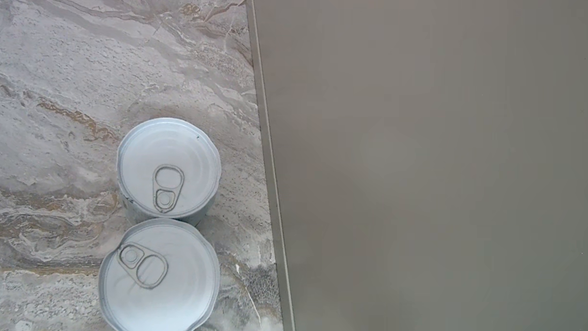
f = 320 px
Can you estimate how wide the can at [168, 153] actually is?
I'd put it at 7.2 centimetres.
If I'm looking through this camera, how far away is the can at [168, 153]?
The depth is 24.0 centimetres.
